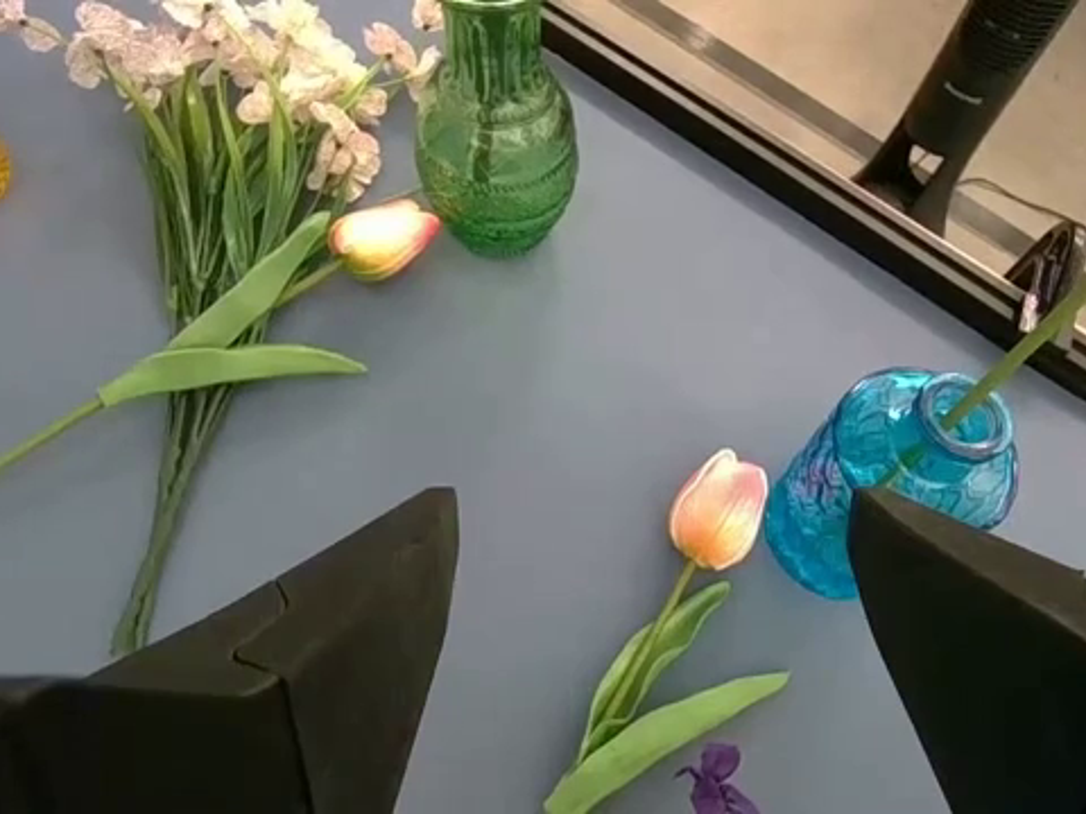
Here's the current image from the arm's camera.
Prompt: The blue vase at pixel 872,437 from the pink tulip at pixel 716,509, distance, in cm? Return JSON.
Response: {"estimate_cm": 6.9}

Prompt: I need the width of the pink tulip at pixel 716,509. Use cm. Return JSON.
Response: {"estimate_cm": 3.5}

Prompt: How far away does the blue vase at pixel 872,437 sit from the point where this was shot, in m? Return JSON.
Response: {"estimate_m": 0.237}

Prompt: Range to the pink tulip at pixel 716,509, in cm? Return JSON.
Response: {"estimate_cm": 28.2}

